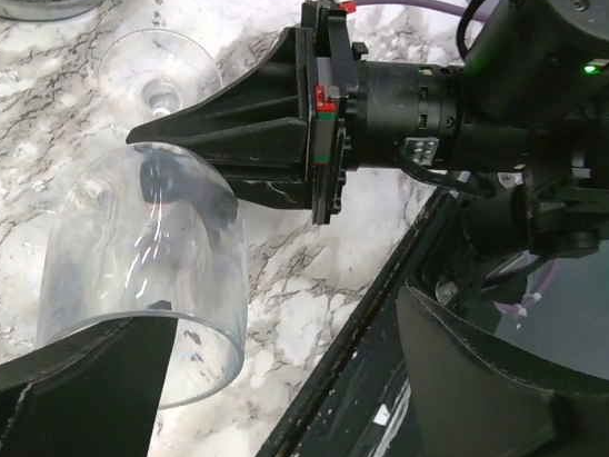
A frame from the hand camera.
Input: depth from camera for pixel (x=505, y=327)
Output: around 44.6 centimeters
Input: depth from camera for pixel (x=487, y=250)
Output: around 41.6 centimeters
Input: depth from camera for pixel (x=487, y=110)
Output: around 20.3 centimeters
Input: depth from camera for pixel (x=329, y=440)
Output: around 31.4 centimeters
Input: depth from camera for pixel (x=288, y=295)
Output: around 32.5 centimeters
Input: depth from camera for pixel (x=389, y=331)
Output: around 36.7 centimeters
